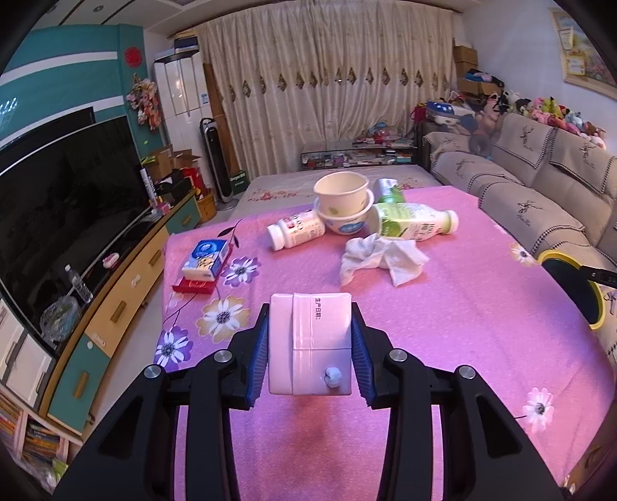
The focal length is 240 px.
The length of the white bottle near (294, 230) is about 8cm.
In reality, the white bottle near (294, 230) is 4cm wide.
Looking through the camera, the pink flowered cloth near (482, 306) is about 23cm away.
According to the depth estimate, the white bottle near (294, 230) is 35cm from the camera.
